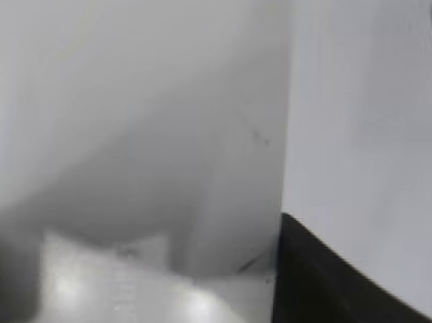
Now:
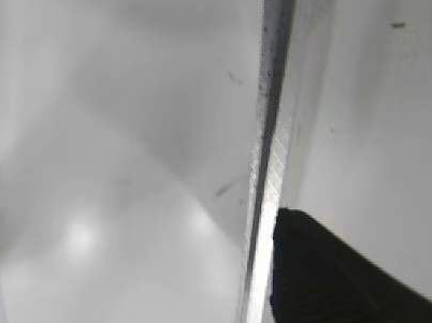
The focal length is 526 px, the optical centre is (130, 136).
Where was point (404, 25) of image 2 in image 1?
out of view
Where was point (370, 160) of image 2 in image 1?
out of view
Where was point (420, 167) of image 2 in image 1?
out of view
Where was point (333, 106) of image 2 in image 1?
out of view
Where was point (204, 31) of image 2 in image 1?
out of view
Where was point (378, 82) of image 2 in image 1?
out of view
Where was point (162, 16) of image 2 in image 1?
out of view
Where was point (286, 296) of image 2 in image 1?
on the gripper
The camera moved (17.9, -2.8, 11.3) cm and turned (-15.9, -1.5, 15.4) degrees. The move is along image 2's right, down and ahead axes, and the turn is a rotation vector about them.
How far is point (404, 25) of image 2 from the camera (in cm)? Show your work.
Same point in image 1: out of view, so can't triangulate
Depth ≈ 14.6 cm
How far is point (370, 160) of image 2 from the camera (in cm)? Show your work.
Same point in image 1: out of view, so can't triangulate
Depth ≈ 16.5 cm
